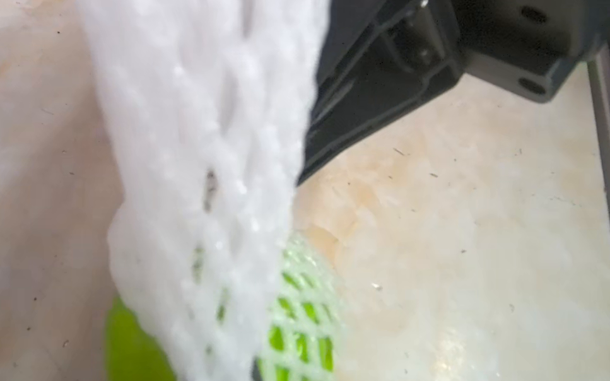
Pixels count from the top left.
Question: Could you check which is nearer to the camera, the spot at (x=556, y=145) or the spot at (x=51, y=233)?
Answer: the spot at (x=51, y=233)

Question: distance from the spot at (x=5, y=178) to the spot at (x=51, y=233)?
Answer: approximately 0.043m

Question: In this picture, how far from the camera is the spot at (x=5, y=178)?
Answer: approximately 0.198m

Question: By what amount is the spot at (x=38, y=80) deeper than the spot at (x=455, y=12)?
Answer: approximately 0.111m

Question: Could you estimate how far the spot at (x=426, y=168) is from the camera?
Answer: approximately 0.261m

